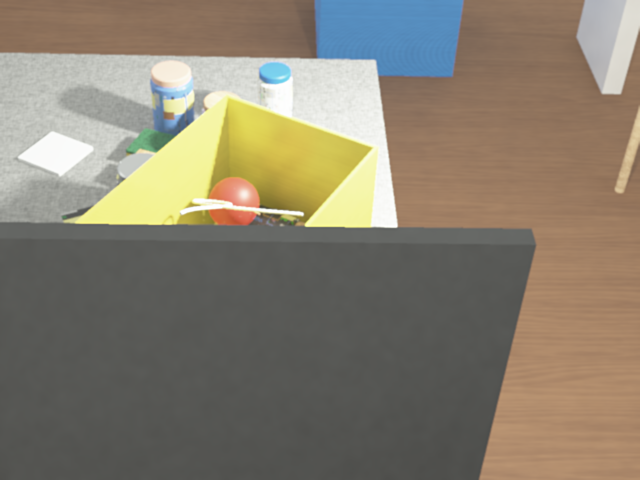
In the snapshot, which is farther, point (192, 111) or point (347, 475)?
point (192, 111)

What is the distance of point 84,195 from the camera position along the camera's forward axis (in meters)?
1.64

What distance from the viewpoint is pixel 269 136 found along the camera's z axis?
148.6 centimetres

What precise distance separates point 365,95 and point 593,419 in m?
0.95

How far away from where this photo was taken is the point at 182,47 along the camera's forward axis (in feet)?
11.36

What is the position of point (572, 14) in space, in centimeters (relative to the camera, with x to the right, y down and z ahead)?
(97.8, -87.4, 376.1)

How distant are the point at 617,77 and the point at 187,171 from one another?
2241 mm

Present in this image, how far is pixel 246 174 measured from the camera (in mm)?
1560

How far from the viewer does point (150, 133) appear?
1729 mm

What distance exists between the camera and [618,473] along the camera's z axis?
214.4cm

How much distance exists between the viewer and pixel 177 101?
67.18 inches

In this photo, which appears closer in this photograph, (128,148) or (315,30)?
(128,148)

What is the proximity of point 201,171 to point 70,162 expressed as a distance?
0.33 metres

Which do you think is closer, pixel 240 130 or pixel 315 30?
pixel 240 130

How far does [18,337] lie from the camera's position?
0.83m

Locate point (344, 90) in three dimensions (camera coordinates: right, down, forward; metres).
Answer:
(0.048, -0.295, 1.917)

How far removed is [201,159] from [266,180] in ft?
0.40
